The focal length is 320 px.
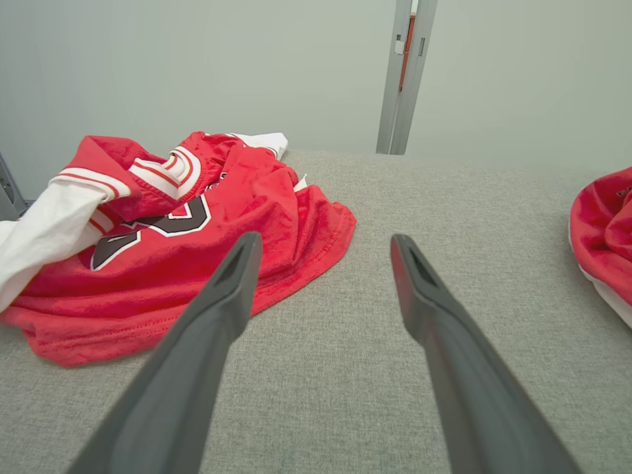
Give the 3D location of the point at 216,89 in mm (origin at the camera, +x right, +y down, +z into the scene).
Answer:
(-230, -343, 726)

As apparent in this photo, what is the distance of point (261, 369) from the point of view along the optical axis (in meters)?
0.20

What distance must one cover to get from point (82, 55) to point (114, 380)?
31.88 inches

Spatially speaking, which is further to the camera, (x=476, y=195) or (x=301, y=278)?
(x=476, y=195)

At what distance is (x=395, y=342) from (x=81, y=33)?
883 mm

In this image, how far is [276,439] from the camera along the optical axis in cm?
16.9

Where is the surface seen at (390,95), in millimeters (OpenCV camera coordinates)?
(171, -328, 724)

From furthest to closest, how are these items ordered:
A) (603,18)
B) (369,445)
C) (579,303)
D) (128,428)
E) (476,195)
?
1. (603,18)
2. (476,195)
3. (579,303)
4. (369,445)
5. (128,428)

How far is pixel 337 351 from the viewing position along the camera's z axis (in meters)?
0.20

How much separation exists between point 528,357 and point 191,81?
0.79 meters

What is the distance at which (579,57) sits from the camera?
0.66 meters

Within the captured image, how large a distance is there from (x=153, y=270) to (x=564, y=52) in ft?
2.92

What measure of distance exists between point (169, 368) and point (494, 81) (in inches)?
33.61

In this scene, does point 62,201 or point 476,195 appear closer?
point 62,201

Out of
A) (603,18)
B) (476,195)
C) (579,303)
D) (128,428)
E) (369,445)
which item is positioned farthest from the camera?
(603,18)

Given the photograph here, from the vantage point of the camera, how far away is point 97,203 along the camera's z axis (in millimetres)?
204

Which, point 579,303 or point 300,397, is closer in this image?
point 300,397

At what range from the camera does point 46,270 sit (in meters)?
0.21

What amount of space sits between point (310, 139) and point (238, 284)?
2.467 feet

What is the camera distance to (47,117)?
2.510 ft

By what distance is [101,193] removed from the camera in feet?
0.68

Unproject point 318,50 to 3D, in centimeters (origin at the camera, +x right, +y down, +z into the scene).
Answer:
(0.6, -40.3, 67.3)

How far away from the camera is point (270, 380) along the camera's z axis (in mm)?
190
